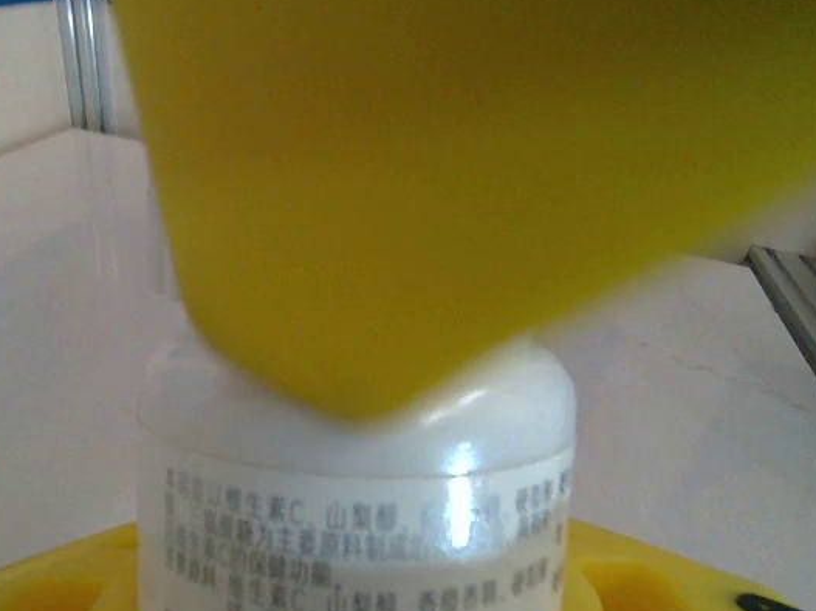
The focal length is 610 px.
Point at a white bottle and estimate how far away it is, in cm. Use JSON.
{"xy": [352, 528], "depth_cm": 4.8}
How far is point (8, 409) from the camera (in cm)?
30.8
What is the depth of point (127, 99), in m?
0.709
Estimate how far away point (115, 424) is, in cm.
30.6
